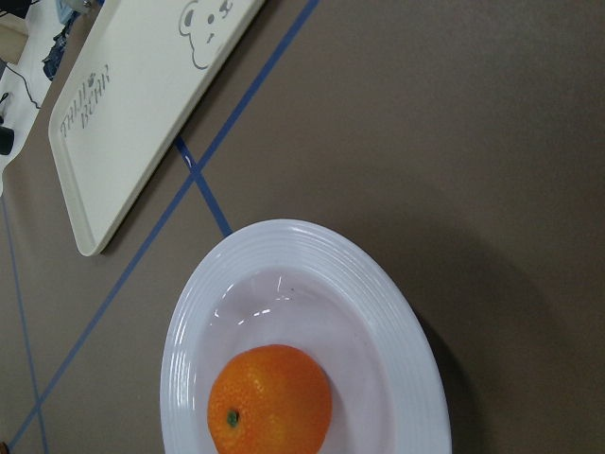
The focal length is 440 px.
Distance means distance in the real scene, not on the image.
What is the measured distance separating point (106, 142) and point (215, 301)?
306 millimetres

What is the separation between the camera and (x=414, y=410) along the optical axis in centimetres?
20.2

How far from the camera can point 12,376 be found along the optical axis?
62.1 centimetres

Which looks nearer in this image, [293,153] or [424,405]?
[424,405]

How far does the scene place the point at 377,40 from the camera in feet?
0.930

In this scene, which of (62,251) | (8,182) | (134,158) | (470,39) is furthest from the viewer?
(8,182)

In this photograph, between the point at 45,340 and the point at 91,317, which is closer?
the point at 91,317

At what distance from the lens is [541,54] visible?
8.59 inches

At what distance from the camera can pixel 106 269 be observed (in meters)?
0.479

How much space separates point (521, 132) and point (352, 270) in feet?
0.362

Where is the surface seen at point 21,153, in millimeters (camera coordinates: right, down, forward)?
(-462, -118, 714)

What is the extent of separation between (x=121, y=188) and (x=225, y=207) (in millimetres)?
175

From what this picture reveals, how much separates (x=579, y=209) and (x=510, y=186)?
0.105ft

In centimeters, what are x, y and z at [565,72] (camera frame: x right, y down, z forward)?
(12.6, -7.4, 21.0)

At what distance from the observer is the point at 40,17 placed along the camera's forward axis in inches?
43.78

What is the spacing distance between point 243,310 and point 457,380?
144 mm

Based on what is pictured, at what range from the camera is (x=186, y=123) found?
1.354 ft

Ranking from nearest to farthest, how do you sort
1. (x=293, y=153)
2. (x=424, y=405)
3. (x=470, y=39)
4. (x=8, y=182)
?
(x=424, y=405) → (x=470, y=39) → (x=293, y=153) → (x=8, y=182)

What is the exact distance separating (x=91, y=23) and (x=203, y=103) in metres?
0.318

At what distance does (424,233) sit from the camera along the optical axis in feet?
0.808

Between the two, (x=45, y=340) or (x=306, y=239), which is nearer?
(x=306, y=239)

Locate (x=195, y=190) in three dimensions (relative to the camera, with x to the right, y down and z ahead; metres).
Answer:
(-0.097, -0.031, 0.390)

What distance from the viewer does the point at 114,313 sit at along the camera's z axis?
17.94 inches
